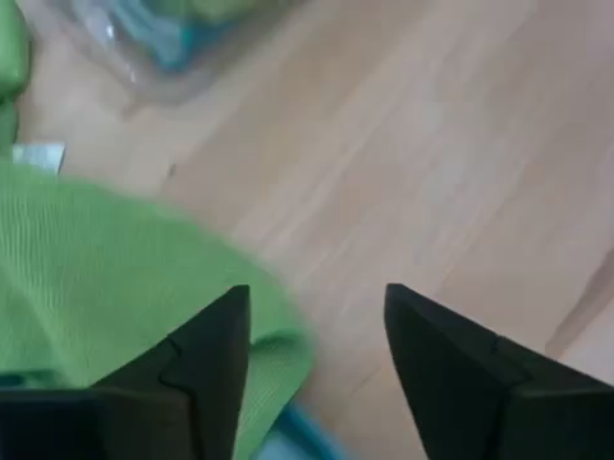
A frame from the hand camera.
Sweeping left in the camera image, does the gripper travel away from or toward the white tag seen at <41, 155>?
toward
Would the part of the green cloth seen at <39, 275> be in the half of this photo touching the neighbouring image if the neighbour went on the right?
no
